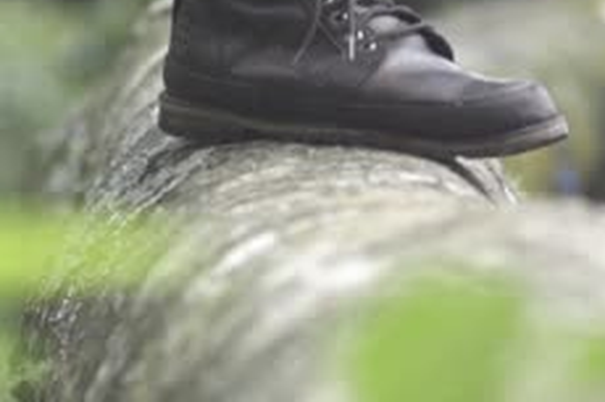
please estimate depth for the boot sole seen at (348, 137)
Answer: 233.3 centimetres from the camera.
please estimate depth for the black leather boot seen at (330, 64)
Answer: 233.2 centimetres from the camera.
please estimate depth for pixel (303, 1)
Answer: 231.8 centimetres from the camera.
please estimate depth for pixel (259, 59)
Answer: 232.7 centimetres from the camera.
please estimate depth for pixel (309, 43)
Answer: 233.0 centimetres from the camera.
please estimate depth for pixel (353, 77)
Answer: 232.2 centimetres from the camera.
